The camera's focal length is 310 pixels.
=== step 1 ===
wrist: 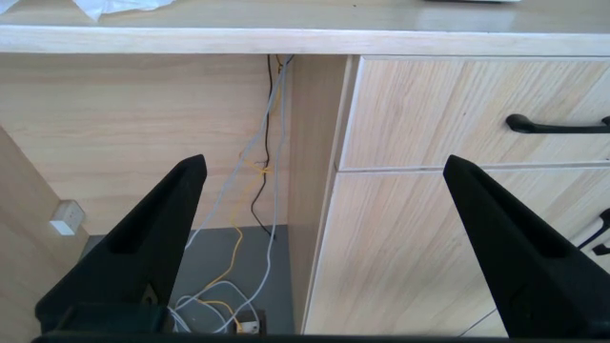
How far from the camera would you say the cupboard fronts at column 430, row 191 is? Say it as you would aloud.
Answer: Sixteen inches.
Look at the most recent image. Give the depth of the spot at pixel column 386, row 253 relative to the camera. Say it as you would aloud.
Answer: Twenty-one inches.
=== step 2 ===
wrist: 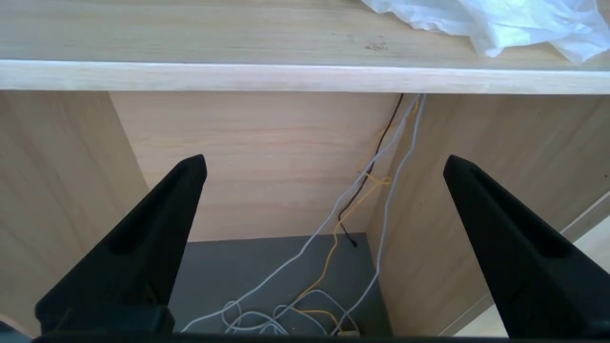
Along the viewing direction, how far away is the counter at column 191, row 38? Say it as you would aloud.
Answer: Eight inches.
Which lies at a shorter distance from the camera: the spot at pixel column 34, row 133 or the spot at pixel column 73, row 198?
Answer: The spot at pixel column 34, row 133.
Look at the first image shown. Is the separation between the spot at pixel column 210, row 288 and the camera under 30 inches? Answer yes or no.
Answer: No.
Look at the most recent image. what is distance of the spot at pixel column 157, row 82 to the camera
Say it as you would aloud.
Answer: Seven inches.
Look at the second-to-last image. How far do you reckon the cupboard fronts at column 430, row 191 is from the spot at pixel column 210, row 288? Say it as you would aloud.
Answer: Thirty-three inches.
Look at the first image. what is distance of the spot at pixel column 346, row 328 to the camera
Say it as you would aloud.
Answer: Thirty inches.
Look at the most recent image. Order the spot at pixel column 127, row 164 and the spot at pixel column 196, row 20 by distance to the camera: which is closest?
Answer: The spot at pixel column 196, row 20.
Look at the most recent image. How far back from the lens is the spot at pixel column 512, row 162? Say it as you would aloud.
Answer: Nineteen inches.
